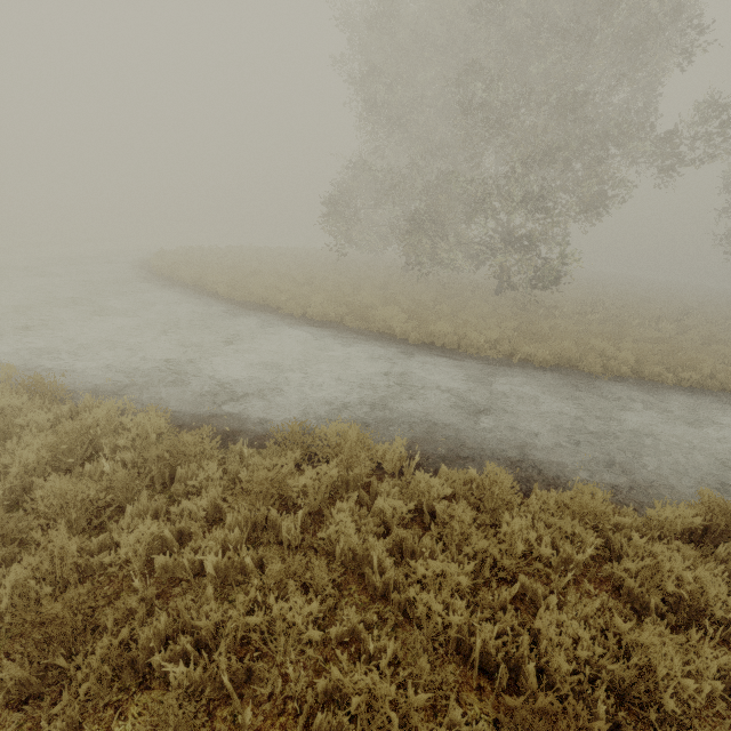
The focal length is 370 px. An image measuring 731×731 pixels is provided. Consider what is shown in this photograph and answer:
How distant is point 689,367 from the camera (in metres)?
10.5

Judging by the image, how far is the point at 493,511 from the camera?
15.3ft

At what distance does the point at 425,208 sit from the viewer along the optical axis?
54.4 feet

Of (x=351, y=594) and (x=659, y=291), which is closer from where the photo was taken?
(x=351, y=594)

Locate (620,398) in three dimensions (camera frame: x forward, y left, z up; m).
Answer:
(9.20, -6.43, -0.82)

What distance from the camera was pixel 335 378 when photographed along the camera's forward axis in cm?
860

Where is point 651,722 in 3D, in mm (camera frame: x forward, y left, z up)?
(2838, -2222, -2771)

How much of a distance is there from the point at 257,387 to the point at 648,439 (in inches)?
316

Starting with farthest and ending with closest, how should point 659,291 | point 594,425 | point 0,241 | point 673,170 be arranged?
1. point 659,291
2. point 0,241
3. point 673,170
4. point 594,425

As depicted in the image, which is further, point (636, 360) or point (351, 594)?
point (636, 360)

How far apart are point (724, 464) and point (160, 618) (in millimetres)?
9135

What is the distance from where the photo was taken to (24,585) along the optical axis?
3043 millimetres

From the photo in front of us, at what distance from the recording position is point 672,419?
8344 millimetres

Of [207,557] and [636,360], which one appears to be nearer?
[207,557]

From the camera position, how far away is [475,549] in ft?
12.3

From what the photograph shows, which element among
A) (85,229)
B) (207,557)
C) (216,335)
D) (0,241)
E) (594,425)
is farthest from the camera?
(85,229)

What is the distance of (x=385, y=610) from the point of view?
11.3 feet

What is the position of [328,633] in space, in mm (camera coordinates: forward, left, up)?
(3201, 325, -2346)

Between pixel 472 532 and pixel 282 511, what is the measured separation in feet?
7.36

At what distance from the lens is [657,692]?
2676 millimetres

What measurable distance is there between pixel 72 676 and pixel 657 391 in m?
12.4

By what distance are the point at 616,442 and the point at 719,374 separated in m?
6.85

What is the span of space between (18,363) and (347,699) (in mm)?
9030
